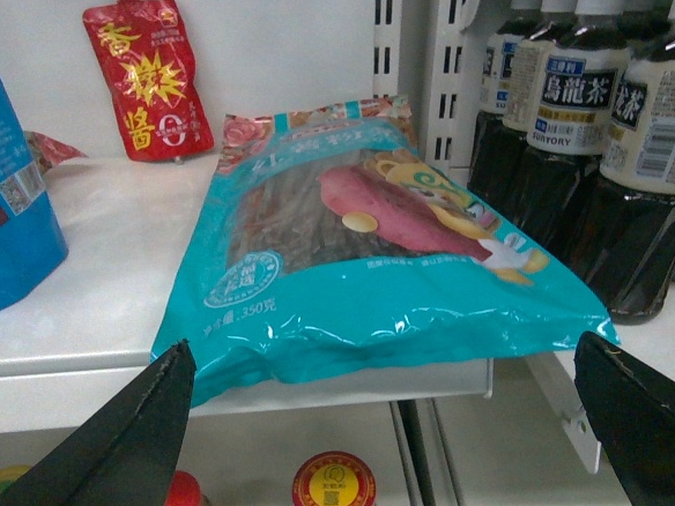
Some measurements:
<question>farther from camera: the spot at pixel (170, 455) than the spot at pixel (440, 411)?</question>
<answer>No.</answer>
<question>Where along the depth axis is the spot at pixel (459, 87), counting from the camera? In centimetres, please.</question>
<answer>The spot at pixel (459, 87) sits about 51.2 cm away.</answer>
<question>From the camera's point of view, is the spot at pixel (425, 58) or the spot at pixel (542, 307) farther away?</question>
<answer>The more distant is the spot at pixel (425, 58).</answer>
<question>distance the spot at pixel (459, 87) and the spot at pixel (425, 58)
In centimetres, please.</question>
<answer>They're about 4.9 cm apart.</answer>
